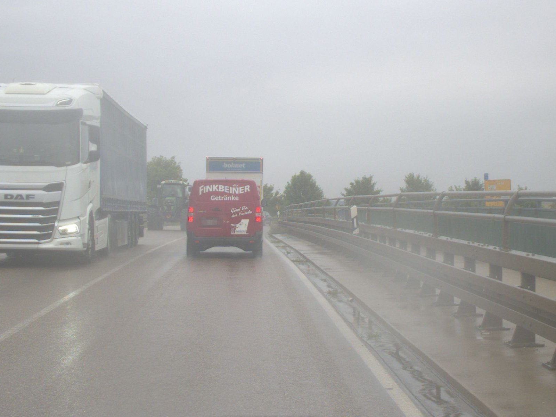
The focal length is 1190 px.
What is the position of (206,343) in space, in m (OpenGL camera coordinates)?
(-0.69, -1.30, -11.53)

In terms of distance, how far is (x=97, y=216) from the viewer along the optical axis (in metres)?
25.1

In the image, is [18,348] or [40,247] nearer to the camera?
[18,348]

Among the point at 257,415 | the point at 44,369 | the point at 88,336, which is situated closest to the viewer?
the point at 257,415

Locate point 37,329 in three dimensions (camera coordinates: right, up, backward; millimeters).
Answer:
(-2576, -1287, -12735)

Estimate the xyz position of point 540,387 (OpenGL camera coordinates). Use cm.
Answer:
(187, -127, -851)

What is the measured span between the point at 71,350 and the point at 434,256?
6.42 metres

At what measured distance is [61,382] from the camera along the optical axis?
9223 millimetres

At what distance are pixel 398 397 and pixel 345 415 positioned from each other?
2.32 feet

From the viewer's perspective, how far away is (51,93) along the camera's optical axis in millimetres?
24978

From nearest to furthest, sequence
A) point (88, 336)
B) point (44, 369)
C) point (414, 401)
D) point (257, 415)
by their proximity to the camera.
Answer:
1. point (257, 415)
2. point (414, 401)
3. point (44, 369)
4. point (88, 336)

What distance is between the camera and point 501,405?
7884 mm

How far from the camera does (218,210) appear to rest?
2775cm

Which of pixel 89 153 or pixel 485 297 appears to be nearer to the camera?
pixel 485 297

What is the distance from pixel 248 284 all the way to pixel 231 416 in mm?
19880

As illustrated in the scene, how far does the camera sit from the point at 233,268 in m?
27.8

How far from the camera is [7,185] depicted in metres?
24.5

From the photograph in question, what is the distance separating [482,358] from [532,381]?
1.14 meters

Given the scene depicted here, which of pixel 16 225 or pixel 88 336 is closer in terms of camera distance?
pixel 88 336

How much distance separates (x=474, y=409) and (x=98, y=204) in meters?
18.0

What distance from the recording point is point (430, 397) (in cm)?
854

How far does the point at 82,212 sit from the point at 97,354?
14063 mm

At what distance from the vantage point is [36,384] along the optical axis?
364 inches
